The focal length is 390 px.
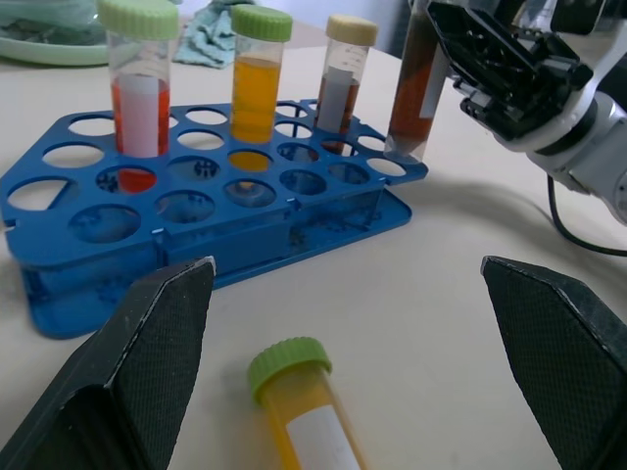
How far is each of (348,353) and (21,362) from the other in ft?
0.459

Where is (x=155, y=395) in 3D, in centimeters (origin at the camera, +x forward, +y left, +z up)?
(6.7, 2.8, -2.8)

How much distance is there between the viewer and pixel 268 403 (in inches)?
5.84

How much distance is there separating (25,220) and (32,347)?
2.11 inches

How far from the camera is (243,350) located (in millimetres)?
179

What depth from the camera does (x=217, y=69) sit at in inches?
19.27

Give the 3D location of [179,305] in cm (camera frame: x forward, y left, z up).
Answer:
(8.0, 2.8, -1.4)

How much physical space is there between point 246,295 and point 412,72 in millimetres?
162

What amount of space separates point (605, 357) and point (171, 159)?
21.3 cm

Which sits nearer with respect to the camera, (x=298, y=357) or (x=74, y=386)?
(x=74, y=386)

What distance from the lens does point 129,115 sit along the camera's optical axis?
198 millimetres

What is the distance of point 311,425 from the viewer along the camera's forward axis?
137mm

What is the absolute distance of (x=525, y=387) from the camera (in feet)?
0.272

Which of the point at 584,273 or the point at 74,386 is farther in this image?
the point at 584,273

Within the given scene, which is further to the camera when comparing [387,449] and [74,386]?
[387,449]

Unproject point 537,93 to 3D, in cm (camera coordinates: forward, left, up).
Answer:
(23.1, -13.2, 8.6)

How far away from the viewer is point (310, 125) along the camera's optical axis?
293 millimetres

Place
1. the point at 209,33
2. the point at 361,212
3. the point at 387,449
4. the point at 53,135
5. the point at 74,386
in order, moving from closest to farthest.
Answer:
the point at 74,386, the point at 387,449, the point at 53,135, the point at 361,212, the point at 209,33

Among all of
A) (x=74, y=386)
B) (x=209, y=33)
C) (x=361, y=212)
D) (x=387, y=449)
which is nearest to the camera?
(x=74, y=386)

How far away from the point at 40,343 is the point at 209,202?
0.316ft

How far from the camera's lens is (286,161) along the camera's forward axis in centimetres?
24.3

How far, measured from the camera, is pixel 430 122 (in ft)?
0.818
